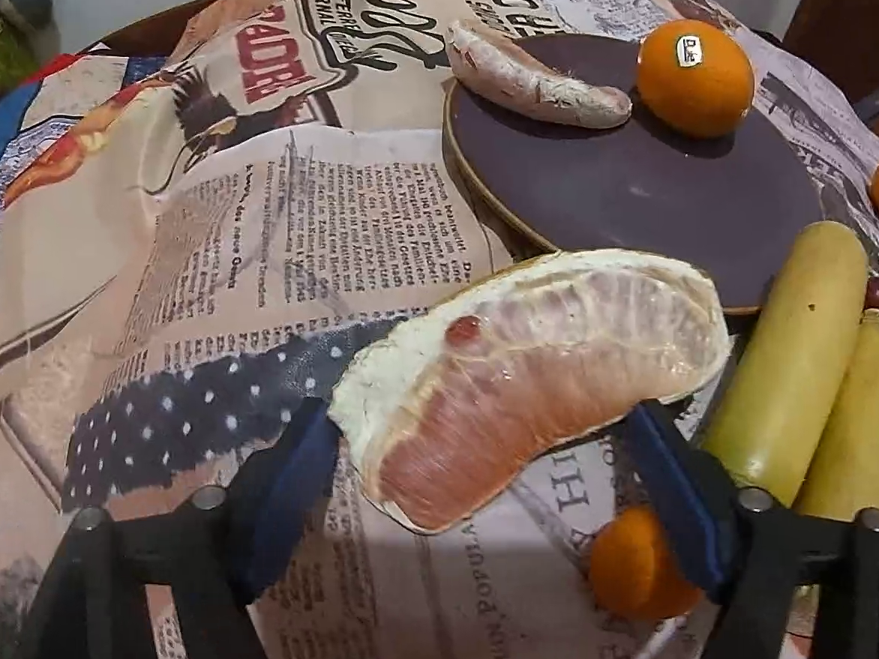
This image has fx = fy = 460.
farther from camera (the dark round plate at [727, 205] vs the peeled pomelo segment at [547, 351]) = dark round plate
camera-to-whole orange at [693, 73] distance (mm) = 189
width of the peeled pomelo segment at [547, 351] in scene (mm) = 48
